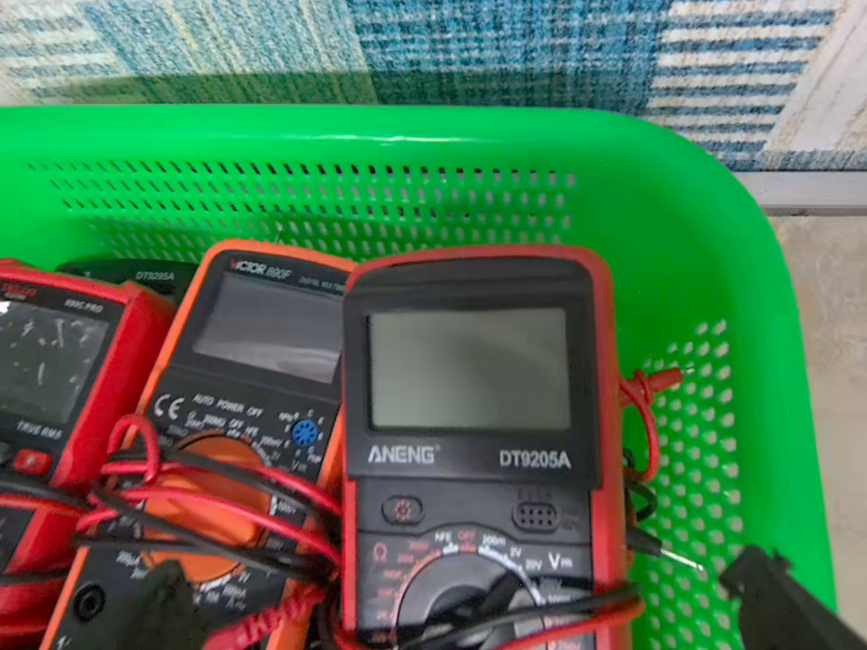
Sideways adjustment for the basket @ (313, 137)? In cm, please. Number only. Count left as positive.
Answer:
+6.1
How much farther forward along the tool axis is the multimeter @ (470, 369) than the fingertips? In cm, please. Number only.
Answer:
8.1
Along the viewing direction, how far away is the basket @ (313, 137)? In cm, please. Number only.
Answer:
22.4
Do the fingers need to come up or go down in the wrist cam's view to aim at the basket @ (313, 137)?
Answer:
up
